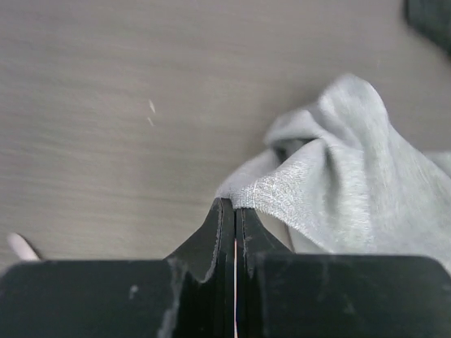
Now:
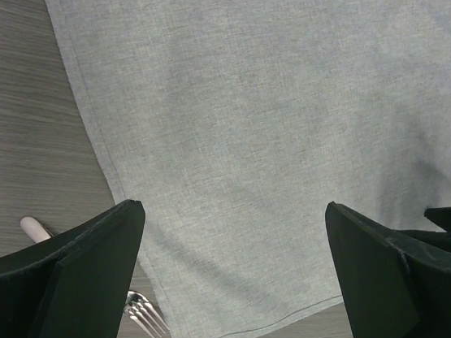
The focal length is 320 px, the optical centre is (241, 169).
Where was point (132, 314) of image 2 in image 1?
hidden
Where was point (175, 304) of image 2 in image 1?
hidden
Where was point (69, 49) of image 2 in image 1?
[58, 104]
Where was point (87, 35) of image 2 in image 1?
[72, 94]
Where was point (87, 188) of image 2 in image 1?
[61, 210]
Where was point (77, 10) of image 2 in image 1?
[67, 78]
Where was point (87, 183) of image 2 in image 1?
[61, 206]
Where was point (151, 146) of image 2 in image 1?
[116, 175]
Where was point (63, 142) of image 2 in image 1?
[47, 172]
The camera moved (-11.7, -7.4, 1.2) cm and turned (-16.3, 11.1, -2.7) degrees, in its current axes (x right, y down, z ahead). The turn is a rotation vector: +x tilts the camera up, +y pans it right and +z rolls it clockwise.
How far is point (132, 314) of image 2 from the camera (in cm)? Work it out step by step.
Same point in image 1: hidden, so can't triangulate
Estimated depth ≈ 30.9 cm
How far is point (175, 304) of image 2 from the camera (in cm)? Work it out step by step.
Same point in image 1: hidden, so can't triangulate
Estimated depth ≈ 32.3 cm
